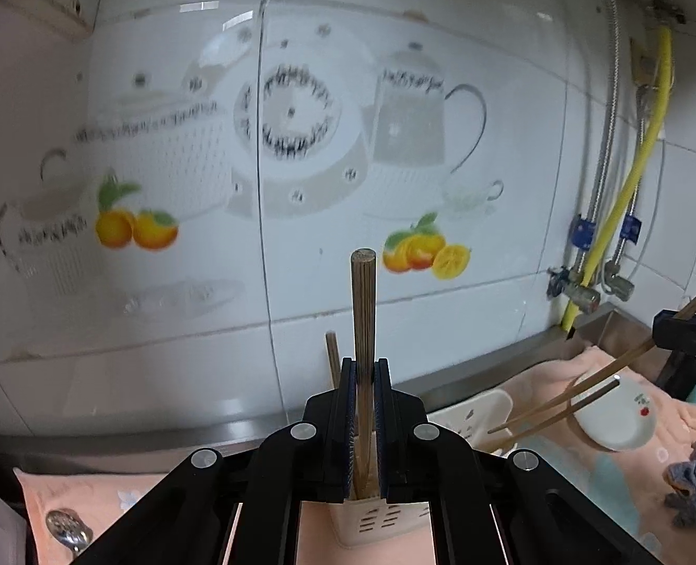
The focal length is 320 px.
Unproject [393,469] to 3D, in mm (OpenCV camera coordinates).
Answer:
(11, 45, 68)

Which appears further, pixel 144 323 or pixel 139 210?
pixel 144 323

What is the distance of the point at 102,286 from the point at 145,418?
145 mm

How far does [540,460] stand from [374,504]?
19.5cm

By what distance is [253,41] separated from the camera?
16.2 centimetres

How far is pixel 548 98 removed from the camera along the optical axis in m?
0.257

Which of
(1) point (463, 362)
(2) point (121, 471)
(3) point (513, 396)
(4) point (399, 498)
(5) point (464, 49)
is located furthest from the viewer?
(3) point (513, 396)

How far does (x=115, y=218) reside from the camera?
17.8cm

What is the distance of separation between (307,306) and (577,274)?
0.351 m

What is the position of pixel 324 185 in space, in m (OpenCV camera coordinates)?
(-0.018, -0.070, 0.227)

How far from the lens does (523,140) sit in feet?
0.886

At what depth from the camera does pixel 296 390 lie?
30.3cm

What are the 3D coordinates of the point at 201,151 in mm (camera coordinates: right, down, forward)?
(-97, -86, 185)

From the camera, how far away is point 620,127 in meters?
0.317

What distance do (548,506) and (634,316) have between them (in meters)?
0.680

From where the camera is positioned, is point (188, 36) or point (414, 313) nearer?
point (188, 36)

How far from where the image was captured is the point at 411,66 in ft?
0.671

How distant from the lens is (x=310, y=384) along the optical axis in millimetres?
306

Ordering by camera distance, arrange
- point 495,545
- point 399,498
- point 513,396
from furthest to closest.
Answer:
point 513,396 > point 399,498 > point 495,545

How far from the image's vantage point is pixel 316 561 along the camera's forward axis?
243 mm

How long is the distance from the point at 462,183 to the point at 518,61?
14.8cm

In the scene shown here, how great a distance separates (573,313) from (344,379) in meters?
0.487

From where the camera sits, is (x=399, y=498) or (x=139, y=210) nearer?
(x=399, y=498)
